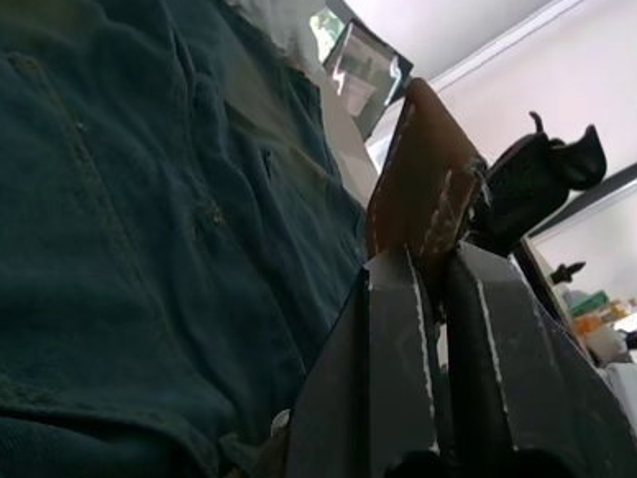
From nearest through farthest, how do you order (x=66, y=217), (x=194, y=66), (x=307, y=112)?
(x=66, y=217) < (x=194, y=66) < (x=307, y=112)

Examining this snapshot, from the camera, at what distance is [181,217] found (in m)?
0.33

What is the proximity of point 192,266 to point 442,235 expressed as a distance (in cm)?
24.4

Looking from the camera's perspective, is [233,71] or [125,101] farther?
[233,71]

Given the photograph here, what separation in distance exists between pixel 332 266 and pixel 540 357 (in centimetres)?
43.3

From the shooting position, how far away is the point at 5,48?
0.29 m

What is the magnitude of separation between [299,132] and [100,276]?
0.36 meters

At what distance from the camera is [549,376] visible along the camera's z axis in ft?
0.22

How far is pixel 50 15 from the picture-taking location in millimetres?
334

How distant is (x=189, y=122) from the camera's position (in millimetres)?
396

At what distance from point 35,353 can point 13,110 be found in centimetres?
11.3

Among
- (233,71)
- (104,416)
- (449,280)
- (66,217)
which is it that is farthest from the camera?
(233,71)

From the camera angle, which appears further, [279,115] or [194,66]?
[279,115]

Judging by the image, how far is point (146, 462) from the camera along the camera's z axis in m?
0.21

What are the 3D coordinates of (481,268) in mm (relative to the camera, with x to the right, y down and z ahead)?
(22, 4, 84)

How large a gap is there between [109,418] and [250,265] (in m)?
0.16

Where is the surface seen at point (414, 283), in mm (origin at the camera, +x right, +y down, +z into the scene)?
(12, 6, 83)

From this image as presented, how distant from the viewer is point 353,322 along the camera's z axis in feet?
0.26

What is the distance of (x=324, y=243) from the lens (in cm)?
50.8

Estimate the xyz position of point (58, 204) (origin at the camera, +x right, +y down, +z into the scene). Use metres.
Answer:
(-0.105, -0.014, 0.272)

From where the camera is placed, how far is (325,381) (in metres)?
0.07

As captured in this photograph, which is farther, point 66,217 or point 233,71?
point 233,71

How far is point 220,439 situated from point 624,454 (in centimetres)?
21.5
